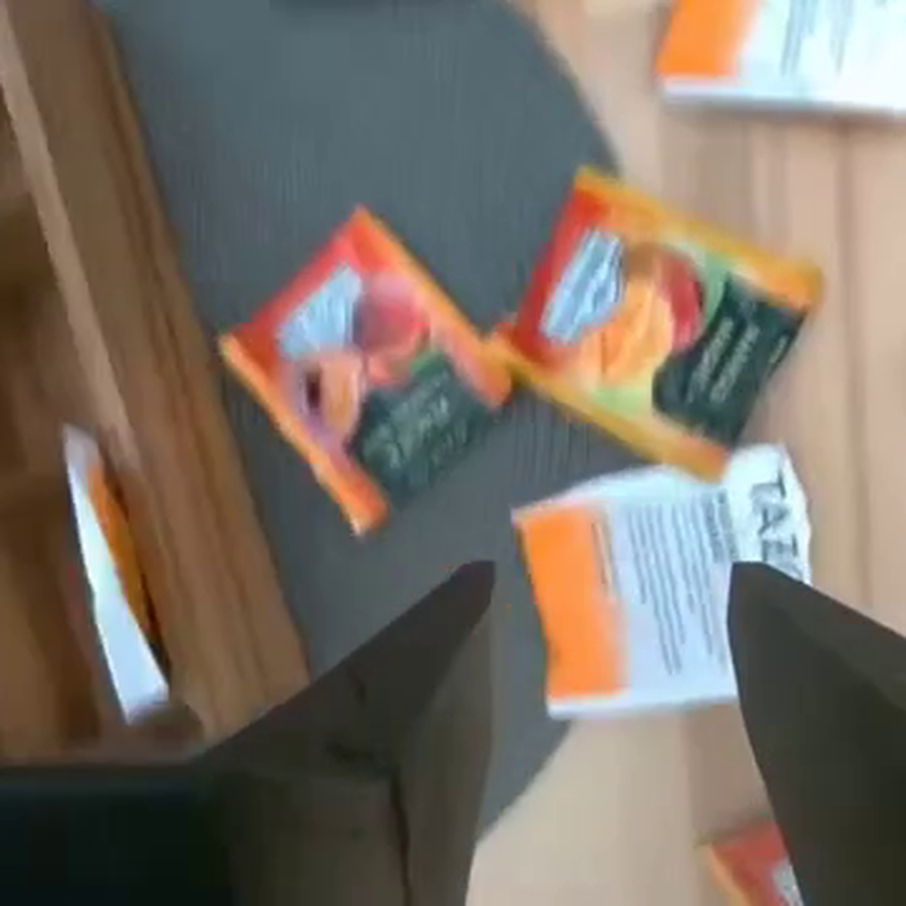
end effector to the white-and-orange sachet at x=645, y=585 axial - 10 centimetres
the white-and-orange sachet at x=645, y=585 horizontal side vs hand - Right
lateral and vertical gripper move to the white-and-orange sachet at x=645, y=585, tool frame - Right by 2 centimetres, down by 6 centimetres
